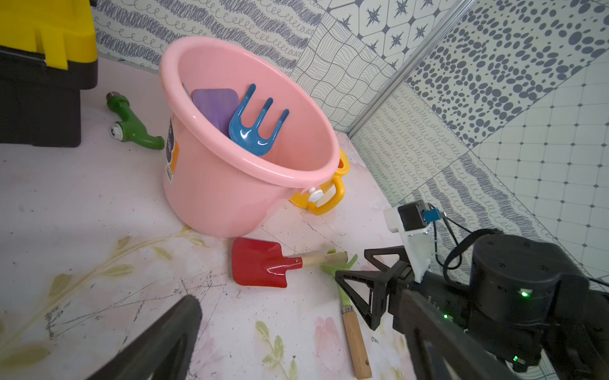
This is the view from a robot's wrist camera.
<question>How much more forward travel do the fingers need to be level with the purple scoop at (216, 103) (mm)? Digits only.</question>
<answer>259</answer>
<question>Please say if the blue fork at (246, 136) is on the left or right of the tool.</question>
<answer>left</answer>
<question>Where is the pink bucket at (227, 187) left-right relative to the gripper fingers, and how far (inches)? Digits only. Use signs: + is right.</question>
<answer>-2.9</answer>
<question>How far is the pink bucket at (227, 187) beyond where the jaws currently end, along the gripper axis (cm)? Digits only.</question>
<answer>13.0</answer>
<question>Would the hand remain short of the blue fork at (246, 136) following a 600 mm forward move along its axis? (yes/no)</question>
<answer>no</answer>
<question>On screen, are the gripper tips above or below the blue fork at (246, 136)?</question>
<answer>below</answer>
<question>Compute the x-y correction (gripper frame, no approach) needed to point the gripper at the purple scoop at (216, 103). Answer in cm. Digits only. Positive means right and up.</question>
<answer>[-11.9, 4.8]</answer>
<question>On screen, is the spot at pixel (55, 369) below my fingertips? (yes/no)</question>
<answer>yes</answer>
